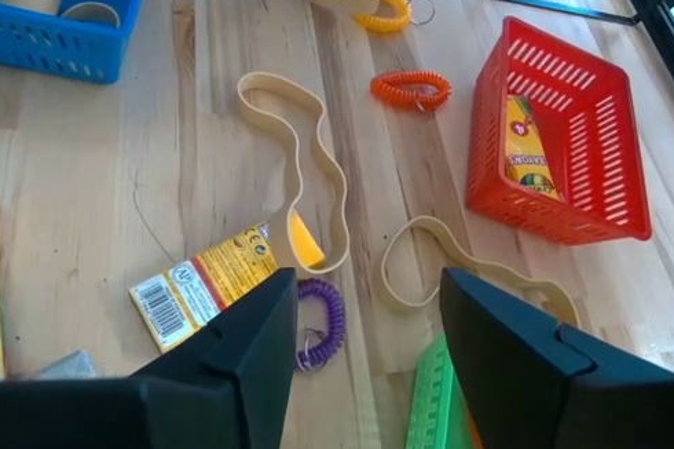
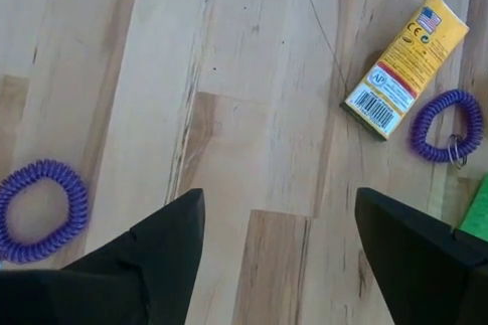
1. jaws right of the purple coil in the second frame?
yep
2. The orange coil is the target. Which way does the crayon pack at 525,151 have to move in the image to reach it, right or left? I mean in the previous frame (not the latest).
left
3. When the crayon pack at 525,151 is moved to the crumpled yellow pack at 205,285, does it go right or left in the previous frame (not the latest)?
left
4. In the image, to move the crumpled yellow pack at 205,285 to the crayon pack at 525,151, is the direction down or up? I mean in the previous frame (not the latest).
up
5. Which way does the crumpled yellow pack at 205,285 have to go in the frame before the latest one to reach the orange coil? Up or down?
up
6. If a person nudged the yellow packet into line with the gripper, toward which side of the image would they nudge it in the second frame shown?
left
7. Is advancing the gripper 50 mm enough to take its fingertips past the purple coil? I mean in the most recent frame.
yep
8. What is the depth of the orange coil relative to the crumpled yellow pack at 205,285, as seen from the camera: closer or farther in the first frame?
farther
